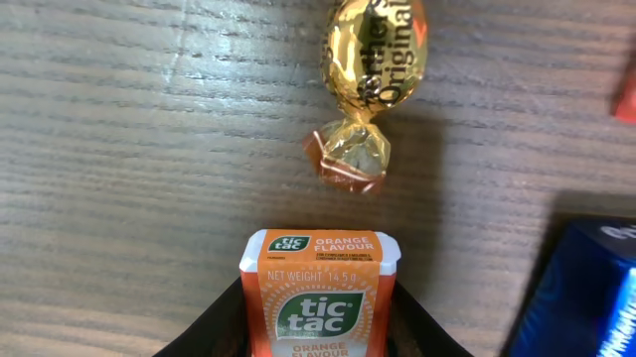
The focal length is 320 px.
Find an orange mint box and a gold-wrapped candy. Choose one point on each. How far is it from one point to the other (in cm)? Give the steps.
Orange mint box: pixel (316, 273), depth ≈ 7.2 cm
Gold-wrapped candy: pixel (374, 44), depth ≈ 5.8 cm
Gap in the image plane ≈ 4.6 cm
Depth gap = 7.2 − 5.8 = 1.4 cm
Total distance = √(gap in the image plane² + depth gap²) = √(4.6² + 1.4²) = 4.8 cm
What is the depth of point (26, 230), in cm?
9.1
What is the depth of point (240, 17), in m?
0.069
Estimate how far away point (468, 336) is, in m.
0.099
